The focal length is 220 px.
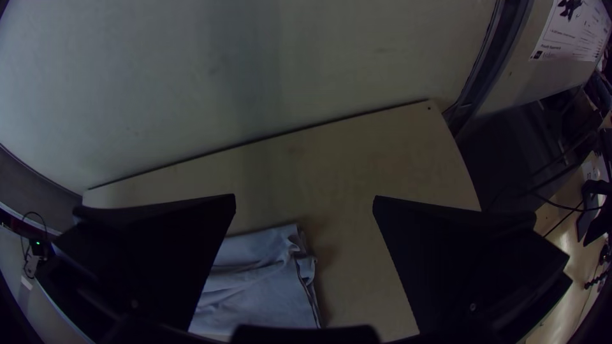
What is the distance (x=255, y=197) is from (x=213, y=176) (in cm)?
11.1

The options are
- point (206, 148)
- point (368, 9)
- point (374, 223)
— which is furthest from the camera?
point (206, 148)

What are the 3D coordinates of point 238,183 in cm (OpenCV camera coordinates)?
(-12.9, 7.3, 40.7)

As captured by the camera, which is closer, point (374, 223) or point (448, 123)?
point (374, 223)

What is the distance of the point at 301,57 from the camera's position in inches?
11.86

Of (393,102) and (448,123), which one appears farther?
(448,123)

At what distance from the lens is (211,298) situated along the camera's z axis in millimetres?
291

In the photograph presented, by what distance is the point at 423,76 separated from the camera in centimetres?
36.1

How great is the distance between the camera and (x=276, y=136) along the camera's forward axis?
449mm

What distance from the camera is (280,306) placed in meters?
0.281

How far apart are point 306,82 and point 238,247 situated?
30.2 cm

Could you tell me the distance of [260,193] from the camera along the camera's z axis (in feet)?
1.275

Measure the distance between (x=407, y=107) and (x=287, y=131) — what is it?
25.5cm

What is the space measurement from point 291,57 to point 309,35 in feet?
0.144

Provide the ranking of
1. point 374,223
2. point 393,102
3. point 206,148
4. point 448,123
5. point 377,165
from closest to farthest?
point 374,223, point 377,165, point 393,102, point 206,148, point 448,123

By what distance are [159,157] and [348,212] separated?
1.491ft

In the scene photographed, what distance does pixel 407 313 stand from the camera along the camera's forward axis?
24.4cm

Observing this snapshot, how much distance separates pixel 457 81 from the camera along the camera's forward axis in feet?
1.263

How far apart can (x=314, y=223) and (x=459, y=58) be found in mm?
414

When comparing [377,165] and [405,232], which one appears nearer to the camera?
[405,232]

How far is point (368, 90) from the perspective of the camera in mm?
380

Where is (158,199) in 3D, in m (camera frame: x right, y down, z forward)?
(-0.349, 0.129, 0.427)

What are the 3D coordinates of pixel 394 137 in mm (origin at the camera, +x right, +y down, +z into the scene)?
(167, -15, 387)
